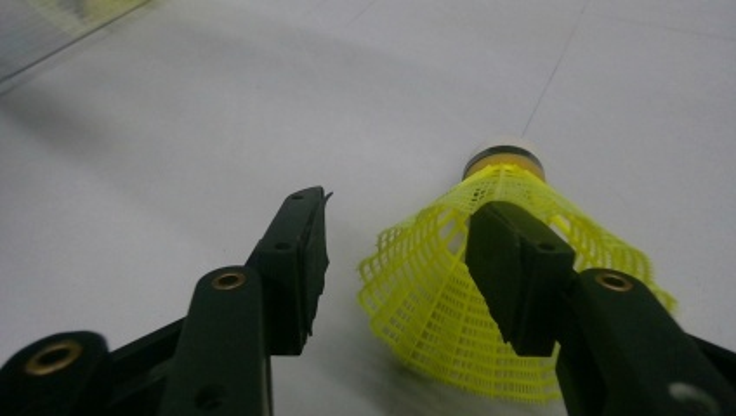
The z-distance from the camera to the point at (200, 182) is 15.6 cm.
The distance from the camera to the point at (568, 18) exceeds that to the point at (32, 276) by 8.5 cm.
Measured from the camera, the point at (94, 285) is 13.0 cm away.
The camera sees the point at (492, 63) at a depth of 19.6 cm.
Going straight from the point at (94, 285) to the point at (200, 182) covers 5.2 cm.
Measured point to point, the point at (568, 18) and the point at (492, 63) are 6.7 cm apart.
